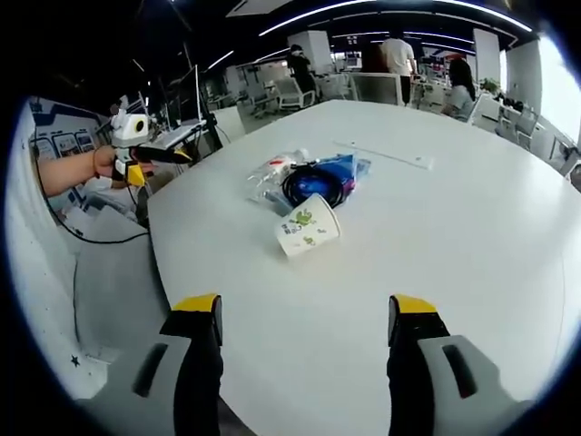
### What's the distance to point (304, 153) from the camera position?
~45.5 centimeters

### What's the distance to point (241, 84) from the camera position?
~451.6 centimeters

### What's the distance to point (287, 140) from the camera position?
~64.2 centimeters

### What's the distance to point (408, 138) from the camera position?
~50.3 centimeters

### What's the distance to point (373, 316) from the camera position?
~19.1 centimeters

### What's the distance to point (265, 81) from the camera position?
~445.8 centimeters

